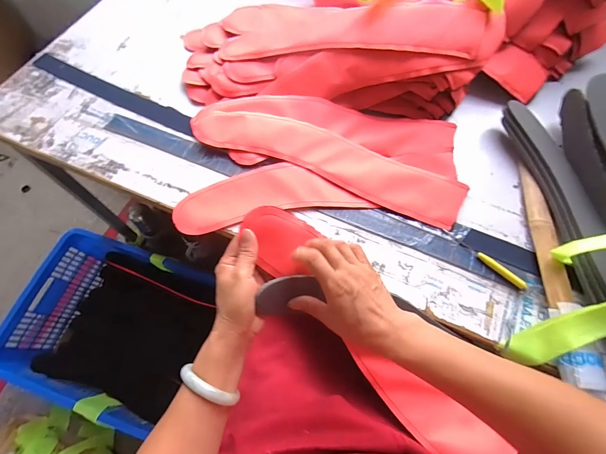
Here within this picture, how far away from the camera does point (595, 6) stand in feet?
1.847

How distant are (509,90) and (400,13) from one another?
25.8cm

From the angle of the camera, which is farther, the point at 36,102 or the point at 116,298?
the point at 116,298

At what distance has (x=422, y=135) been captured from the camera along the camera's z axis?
1.783ft

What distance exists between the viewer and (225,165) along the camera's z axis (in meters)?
0.520

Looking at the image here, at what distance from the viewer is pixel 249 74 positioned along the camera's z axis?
56.2 cm

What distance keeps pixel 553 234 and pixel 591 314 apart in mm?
131

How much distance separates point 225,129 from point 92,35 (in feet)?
1.326

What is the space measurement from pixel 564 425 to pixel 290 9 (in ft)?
2.372

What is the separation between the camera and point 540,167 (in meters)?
0.518

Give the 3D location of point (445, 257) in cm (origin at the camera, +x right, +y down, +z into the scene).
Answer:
(21.7, 4.7, 47.1)

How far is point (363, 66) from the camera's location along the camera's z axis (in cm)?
53.3

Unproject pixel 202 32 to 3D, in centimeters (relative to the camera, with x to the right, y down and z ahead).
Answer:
(-20.5, -39.8, 62.5)

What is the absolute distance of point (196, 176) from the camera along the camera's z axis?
51.2cm

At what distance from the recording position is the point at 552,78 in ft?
2.137

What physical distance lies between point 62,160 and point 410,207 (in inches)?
22.84

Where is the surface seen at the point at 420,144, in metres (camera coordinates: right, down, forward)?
(0.203, -0.142, 0.535)

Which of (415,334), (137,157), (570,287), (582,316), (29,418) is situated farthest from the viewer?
(29,418)

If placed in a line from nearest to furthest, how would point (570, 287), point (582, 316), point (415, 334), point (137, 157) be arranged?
point (415, 334)
point (582, 316)
point (570, 287)
point (137, 157)

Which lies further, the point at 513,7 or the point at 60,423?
the point at 60,423

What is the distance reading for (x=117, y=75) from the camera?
0.603 metres

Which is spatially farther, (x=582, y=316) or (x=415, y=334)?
(x=582, y=316)

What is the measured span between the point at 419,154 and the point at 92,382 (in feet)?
3.374
